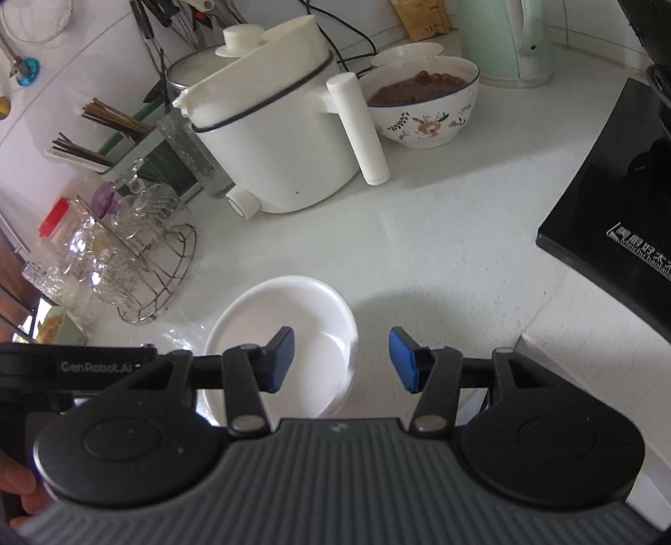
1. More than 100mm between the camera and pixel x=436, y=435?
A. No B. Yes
A. No
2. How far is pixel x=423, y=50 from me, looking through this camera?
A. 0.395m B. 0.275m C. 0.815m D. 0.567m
A. 0.395m
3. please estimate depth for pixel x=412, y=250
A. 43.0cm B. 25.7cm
B. 25.7cm
